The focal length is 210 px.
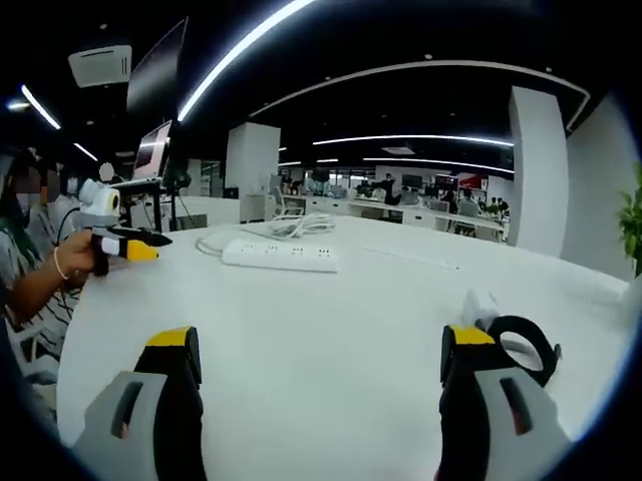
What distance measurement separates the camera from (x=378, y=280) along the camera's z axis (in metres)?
0.332

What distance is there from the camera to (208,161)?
4.996 meters

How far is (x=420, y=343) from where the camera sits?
174 mm

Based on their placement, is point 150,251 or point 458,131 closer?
point 150,251

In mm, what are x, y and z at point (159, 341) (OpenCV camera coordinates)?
(-79, 50, 73)

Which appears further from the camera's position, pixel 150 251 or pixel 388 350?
pixel 150 251

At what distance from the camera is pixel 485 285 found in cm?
30.0

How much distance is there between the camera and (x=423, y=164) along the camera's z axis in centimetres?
479.8

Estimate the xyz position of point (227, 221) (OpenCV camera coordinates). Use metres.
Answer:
(-0.989, -0.187, 2.115)

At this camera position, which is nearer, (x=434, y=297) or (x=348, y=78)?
(x=434, y=297)

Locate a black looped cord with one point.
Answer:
(525, 347)

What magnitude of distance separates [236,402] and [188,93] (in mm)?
4347

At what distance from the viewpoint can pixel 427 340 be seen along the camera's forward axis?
0.583 ft

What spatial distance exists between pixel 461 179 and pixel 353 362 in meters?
5.786

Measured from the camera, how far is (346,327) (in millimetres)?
205

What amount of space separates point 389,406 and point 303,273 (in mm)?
257

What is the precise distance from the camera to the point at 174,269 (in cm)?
30.7

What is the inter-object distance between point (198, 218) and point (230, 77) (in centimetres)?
251.5
